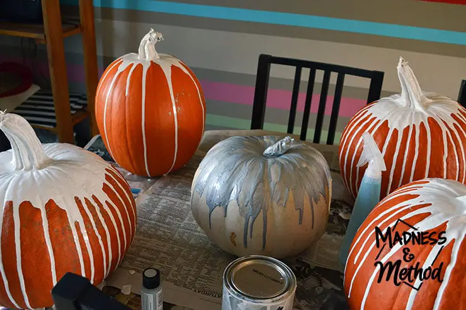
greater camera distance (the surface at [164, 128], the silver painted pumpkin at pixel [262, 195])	the surface at [164, 128]
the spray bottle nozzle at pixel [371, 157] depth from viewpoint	120 centimetres
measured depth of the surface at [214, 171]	124 centimetres
